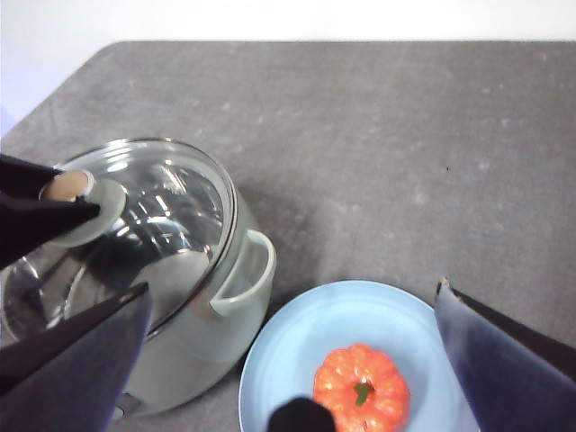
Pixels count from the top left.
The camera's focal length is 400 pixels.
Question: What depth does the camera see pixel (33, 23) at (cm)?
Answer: Somewhere near 94.8 centimeters.

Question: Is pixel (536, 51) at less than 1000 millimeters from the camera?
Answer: Yes.

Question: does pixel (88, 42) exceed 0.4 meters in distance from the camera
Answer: Yes.

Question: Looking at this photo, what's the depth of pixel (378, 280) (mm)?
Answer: The camera is 419 millimeters from pixel (378, 280).

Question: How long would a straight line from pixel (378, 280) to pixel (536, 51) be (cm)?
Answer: Roughly 43.9 centimeters in a straight line.

